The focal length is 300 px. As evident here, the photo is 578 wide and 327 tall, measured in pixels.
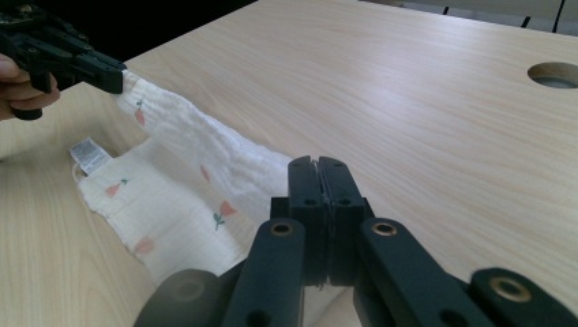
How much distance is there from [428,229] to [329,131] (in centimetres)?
13.3

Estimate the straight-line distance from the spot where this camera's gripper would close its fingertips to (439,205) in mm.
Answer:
148

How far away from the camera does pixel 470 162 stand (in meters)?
0.238

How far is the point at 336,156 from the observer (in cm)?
27.2

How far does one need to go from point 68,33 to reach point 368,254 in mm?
348

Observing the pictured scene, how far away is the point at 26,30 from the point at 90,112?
184 millimetres

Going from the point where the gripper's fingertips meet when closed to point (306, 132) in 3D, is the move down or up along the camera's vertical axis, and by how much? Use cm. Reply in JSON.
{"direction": "up", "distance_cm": 3.8}

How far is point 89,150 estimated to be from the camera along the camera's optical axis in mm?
360

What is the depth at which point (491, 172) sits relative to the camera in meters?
0.228

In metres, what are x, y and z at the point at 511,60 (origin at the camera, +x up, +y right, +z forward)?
(0.112, 0.243, 0.320)

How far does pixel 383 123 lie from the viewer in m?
0.291

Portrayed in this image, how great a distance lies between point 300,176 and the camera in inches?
3.67

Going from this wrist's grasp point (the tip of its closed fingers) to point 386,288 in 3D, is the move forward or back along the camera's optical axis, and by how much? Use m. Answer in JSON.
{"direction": "back", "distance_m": 0.055}

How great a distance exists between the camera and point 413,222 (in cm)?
21.1

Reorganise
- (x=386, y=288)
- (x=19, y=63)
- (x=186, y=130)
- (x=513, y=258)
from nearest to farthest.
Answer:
(x=386, y=288)
(x=513, y=258)
(x=186, y=130)
(x=19, y=63)

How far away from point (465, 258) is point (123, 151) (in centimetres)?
35.0

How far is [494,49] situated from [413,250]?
0.383 meters

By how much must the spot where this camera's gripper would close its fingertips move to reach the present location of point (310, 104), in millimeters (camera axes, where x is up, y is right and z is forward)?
(73, 16, 224)

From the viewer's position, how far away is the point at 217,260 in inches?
8.61

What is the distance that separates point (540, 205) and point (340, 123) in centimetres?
17.2

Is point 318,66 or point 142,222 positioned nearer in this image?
point 142,222

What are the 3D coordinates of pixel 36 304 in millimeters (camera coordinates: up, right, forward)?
(-107, -191, 223)

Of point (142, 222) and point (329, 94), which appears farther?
point (329, 94)

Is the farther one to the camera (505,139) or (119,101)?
(119,101)

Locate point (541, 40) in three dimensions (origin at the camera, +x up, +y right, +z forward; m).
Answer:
(0.140, 0.289, 0.336)

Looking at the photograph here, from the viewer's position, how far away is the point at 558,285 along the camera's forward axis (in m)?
0.167

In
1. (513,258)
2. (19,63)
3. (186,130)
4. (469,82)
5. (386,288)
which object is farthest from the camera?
(469,82)
